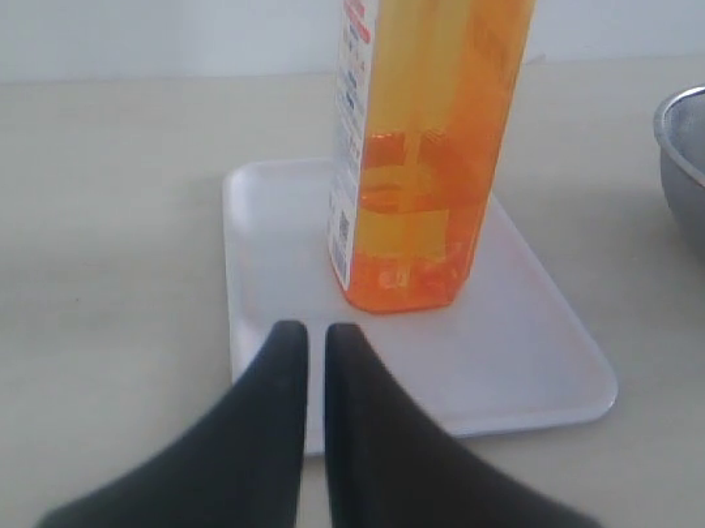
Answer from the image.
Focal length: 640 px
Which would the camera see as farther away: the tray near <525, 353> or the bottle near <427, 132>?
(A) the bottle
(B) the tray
(B) the tray
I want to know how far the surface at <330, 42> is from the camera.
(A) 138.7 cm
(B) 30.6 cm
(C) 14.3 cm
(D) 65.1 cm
(D) 65.1 cm
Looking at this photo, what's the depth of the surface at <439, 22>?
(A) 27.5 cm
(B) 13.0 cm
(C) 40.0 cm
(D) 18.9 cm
(A) 27.5 cm
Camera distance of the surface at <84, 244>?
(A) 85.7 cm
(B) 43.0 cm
(B) 43.0 cm
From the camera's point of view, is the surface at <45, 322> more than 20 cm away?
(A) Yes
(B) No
(A) Yes
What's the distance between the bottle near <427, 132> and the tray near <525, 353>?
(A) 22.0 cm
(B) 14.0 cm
(B) 14.0 cm
